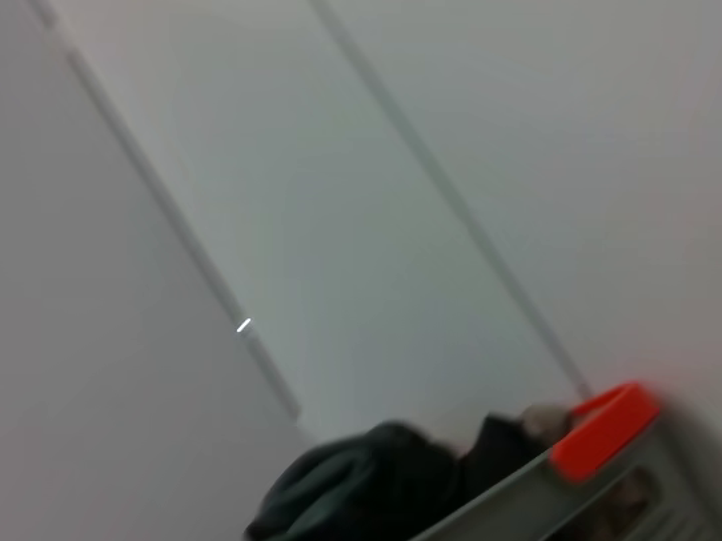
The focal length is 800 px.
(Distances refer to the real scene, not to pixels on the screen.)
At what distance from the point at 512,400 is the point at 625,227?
204mm

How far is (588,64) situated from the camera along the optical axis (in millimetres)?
515

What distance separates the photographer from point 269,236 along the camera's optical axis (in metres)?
0.874

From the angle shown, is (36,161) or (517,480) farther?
(36,161)

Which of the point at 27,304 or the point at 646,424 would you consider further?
the point at 27,304

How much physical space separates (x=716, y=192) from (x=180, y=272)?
681 mm

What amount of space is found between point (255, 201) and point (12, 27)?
44.8 centimetres

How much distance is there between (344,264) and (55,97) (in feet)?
1.605

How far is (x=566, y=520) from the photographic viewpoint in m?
0.444

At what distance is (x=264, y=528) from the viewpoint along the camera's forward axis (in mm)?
651

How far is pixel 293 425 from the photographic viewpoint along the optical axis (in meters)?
0.969

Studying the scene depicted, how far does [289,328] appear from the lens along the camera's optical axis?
2.993 ft

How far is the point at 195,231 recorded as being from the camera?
0.997 metres

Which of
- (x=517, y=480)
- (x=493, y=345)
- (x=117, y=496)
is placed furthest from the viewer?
(x=117, y=496)

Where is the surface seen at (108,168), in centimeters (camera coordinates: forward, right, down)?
(102.4, -31.3, -12.7)

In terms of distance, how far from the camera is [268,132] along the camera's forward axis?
2.645 ft

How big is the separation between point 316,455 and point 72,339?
361 mm

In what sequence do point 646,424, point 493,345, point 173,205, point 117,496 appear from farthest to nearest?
point 173,205 > point 117,496 > point 493,345 > point 646,424

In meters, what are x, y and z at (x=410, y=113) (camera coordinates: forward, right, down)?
(0.650, 0.040, -0.126)

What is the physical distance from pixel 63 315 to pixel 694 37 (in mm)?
718

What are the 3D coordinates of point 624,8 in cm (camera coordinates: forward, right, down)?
(48.5, 15.8, -15.7)

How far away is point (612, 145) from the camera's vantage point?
20.54 inches
